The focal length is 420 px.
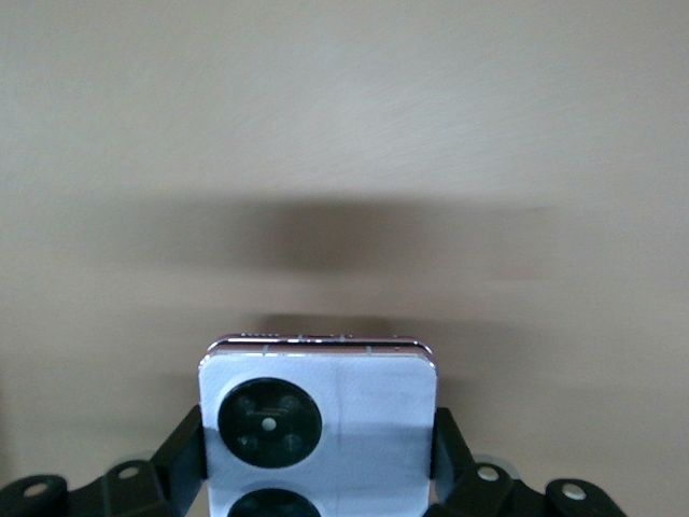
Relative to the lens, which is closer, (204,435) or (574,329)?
(204,435)

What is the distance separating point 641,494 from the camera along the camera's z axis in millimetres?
196

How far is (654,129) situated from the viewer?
16.3 centimetres

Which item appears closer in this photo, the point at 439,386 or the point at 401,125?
the point at 401,125

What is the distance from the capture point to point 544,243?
0.173 meters

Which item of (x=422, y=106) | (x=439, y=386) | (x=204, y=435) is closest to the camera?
(x=204, y=435)

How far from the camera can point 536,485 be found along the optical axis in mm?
196

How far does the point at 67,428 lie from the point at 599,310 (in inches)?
9.83

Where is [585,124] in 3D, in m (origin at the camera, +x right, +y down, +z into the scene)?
(0.094, -0.055, 0.163)

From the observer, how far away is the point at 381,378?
13.0 cm

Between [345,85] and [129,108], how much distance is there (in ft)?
0.287

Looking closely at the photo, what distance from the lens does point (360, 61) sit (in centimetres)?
16.1

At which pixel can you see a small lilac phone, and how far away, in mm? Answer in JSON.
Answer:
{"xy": [323, 415], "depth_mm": 133}

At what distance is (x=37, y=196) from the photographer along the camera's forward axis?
0.175 meters

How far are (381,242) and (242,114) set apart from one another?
0.076m

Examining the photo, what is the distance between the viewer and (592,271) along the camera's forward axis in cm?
17.5

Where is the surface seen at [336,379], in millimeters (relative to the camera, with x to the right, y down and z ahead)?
(-4, 36, 130)

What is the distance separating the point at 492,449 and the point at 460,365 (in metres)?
0.045
